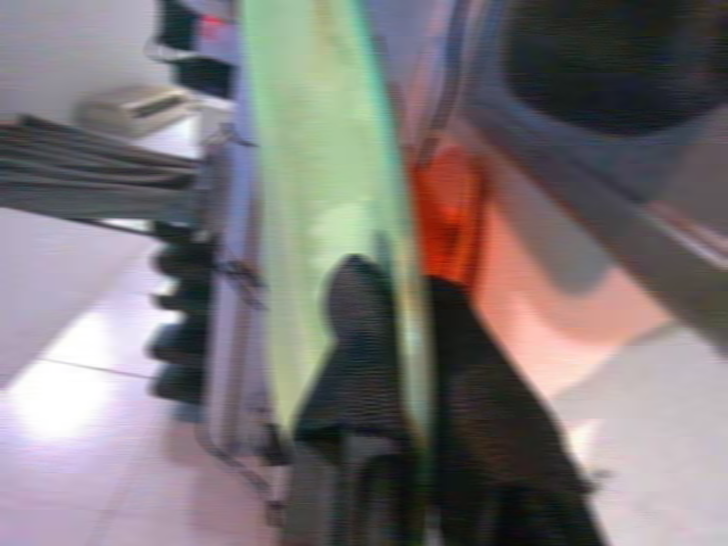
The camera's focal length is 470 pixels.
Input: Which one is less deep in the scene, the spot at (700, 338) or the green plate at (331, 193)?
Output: the spot at (700, 338)
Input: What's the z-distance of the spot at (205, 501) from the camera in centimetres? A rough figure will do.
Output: about 72cm
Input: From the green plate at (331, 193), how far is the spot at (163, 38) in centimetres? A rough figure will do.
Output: about 50cm
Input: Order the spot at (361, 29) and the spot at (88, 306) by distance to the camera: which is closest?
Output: the spot at (361, 29)
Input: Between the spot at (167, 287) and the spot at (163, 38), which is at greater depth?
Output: the spot at (167, 287)
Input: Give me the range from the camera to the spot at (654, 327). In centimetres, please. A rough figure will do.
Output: about 14cm
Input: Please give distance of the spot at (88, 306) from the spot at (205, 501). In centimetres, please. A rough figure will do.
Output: about 57cm
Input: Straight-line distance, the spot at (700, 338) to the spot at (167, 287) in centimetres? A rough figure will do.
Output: about 74cm
